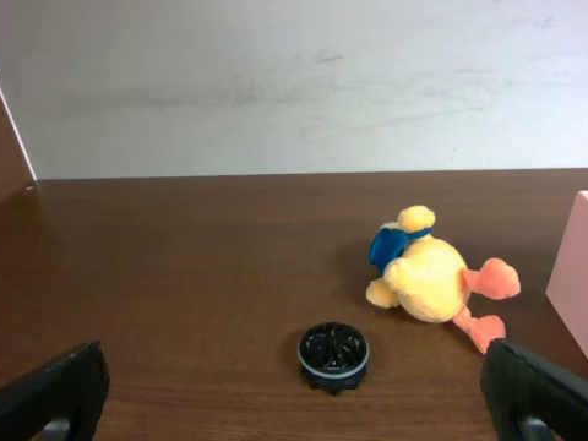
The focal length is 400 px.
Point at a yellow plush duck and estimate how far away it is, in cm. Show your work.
Position in the image: (428, 282)
Edge pixels: (372, 243), (497, 298)
Size in pixels = sqrt((497 - 372)**2 + (298 - 243)**2) = 137 px
True size ~ 10.9 cm
Distance = focal length * true size / size in pixels = 400 * 10.9 / 137 = 31.8 cm
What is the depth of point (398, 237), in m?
0.34
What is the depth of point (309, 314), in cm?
35.4
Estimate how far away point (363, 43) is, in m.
0.53
